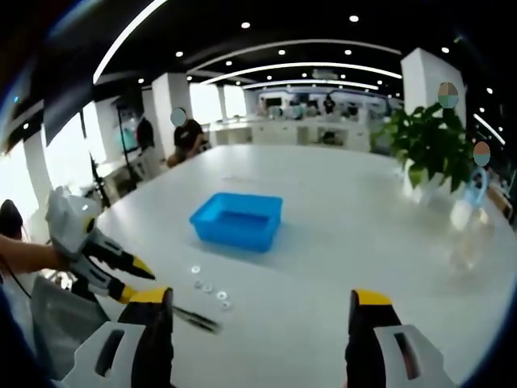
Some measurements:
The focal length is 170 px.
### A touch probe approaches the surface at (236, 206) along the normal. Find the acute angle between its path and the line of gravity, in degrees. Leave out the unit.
81

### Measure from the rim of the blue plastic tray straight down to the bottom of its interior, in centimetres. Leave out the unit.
5

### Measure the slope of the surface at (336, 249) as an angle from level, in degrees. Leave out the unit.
0

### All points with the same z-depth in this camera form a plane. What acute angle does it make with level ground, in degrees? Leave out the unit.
62

